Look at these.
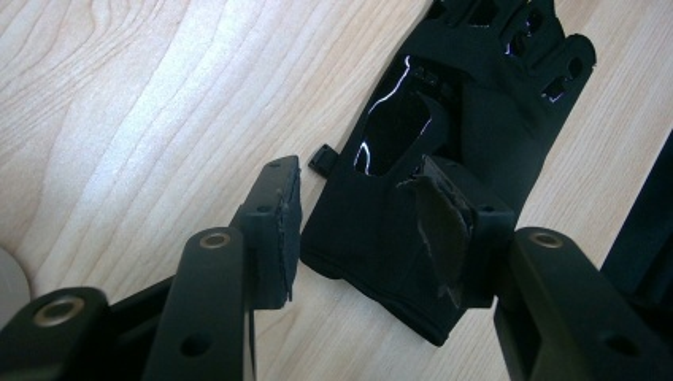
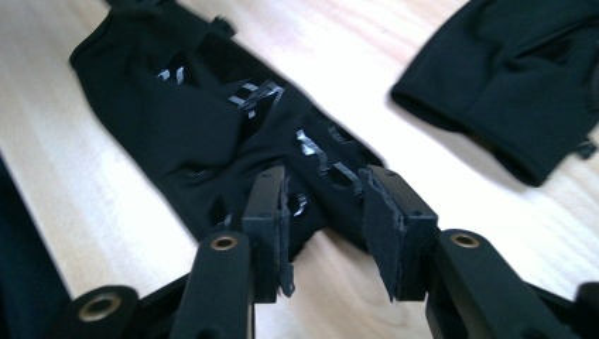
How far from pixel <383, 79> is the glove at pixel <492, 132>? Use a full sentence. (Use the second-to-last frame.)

In the real scene, the glove at pixel <492, 132> and pixel <383, 79> are separated by 5.8 cm, point to point.

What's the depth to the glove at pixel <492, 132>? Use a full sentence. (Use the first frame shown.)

The range from the camera to the glove at pixel <492, 132> is 16.2 cm.

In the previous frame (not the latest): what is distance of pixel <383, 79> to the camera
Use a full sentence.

Pixel <383, 79> sits 17.1 cm from the camera.

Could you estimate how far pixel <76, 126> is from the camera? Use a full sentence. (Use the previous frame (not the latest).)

Pixel <76, 126> lies at roughly 14.9 cm from the camera.

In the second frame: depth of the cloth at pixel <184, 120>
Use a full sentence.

Relative to the camera, the cloth at pixel <184, 120> sits at a depth of 15.9 cm.

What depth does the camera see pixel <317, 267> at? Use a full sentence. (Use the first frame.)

The estimated depth of pixel <317, 267> from the camera is 15.2 cm.

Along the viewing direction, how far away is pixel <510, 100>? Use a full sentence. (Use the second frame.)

From the lens, pixel <510, 100> is about 16.0 cm away.

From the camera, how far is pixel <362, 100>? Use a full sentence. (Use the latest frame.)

The photo places pixel <362, 100> at a depth of 18.2 cm.

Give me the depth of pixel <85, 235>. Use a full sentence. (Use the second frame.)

Measured from the camera, pixel <85, 235> is 16.2 cm away.

